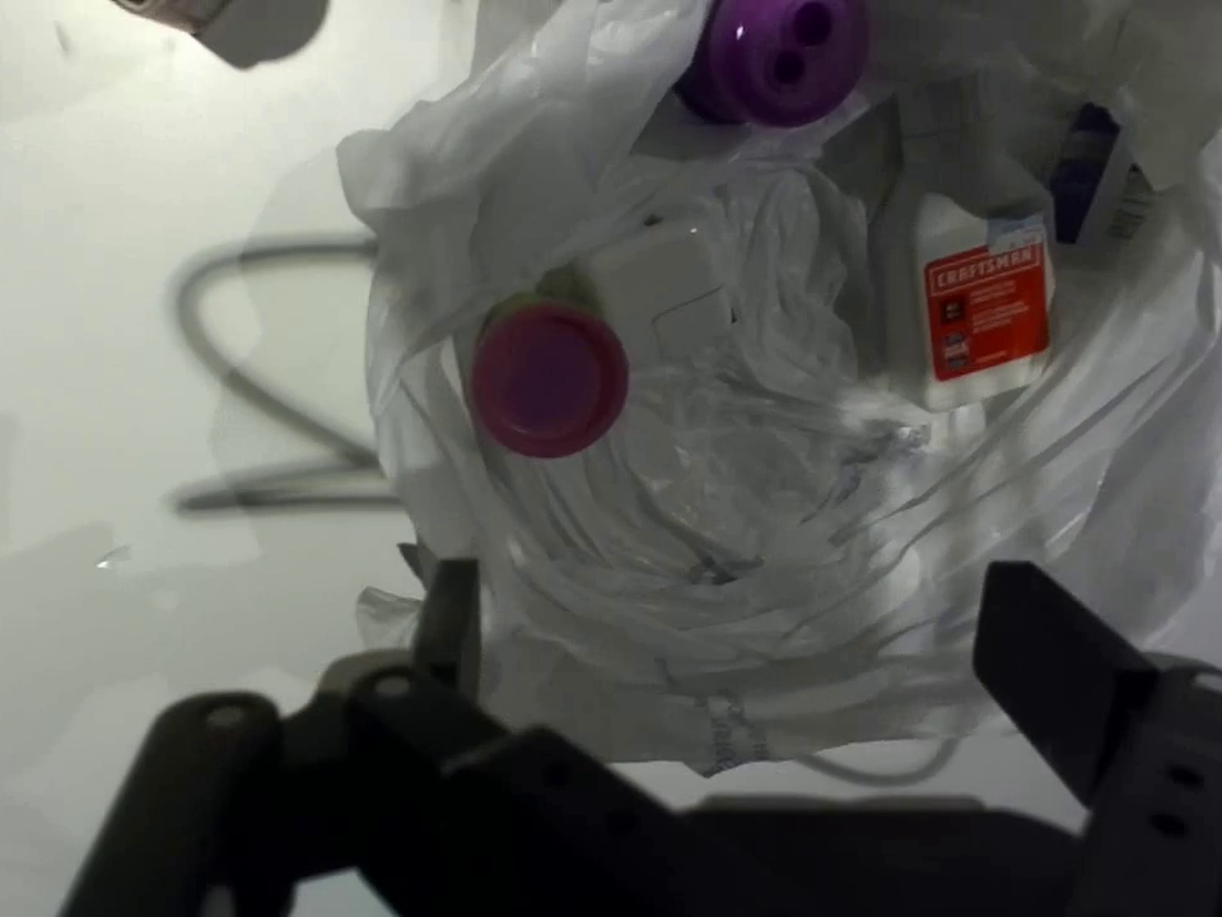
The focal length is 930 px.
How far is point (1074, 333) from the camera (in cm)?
33.6
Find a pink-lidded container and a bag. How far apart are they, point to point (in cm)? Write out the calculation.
Pink-lidded container: at (549, 380), depth ≈ 29.4 cm
Bag: at (782, 638), depth ≈ 37.2 cm
Difference in the image plane ≈ 13.3 cm
Depth difference = 37.2 − 29.4 = 7.8 cm
Straight-line distance = √(difference in the image plane² + depth difference²) = √(13.3² + 7.8²) = 15.4 cm
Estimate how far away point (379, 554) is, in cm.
36.6
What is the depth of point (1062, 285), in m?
0.337
